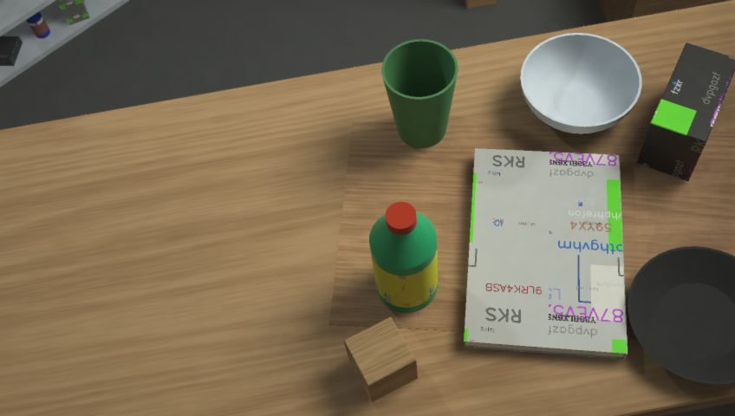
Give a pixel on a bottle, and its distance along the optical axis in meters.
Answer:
(404,258), 0.841 meters

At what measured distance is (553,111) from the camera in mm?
1054

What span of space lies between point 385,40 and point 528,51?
4.251 ft

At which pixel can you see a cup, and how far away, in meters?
[420,79], 1.031 meters

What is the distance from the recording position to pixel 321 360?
92.0cm

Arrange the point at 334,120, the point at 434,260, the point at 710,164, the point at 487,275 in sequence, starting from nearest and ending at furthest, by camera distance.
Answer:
the point at 434,260 → the point at 487,275 → the point at 710,164 → the point at 334,120

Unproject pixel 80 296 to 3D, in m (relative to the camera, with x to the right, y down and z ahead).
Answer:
(-0.328, 0.101, 0.981)

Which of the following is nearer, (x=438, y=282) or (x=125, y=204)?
(x=438, y=282)

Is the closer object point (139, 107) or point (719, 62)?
point (719, 62)

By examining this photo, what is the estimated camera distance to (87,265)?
3.285ft

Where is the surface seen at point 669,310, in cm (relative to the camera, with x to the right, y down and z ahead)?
(32.0, 10.9, 91.3)

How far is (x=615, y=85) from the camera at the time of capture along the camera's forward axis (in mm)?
1054

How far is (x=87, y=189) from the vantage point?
3.462ft

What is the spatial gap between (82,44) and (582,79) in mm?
1774

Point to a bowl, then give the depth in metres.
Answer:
[580,82], 1.073 metres

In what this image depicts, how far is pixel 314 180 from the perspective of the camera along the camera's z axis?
3.399ft

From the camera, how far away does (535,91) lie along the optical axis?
105.9cm

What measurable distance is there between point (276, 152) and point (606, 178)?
39.5 cm

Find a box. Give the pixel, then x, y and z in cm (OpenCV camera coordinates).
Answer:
(687, 111), at (35.2, -10.6, 94.7)

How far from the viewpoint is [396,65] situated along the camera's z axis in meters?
0.998

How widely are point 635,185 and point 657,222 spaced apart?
5.3 centimetres
